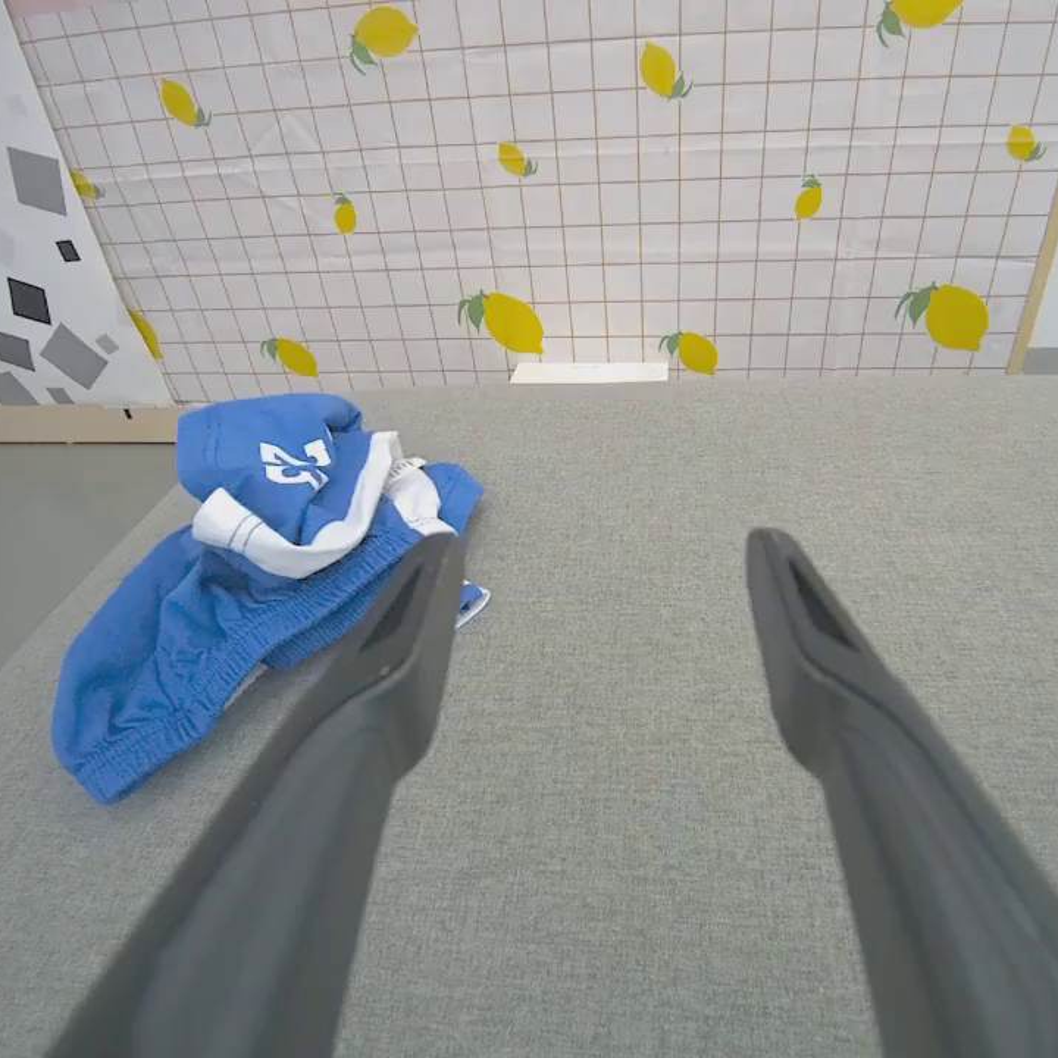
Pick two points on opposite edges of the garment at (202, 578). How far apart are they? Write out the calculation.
True size ≈ 17.7 cm
Endpoints: (55, 708), (370, 432)
Size in the image = √((370 − 55)² + (708 − 432)²) = 419 px
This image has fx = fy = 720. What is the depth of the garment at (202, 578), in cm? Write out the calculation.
Depth = focal length × true size ÷ size in the image = 720 × 17.7 ÷ 419 = 30.4 cm
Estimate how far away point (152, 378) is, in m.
1.12
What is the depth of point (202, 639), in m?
0.27
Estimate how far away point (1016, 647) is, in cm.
27.4
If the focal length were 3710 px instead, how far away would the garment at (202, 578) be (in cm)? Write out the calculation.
Depth = focal length × true size ÷ size in the image = 3710 × 17.7 ÷ 419 = 156.7 cm
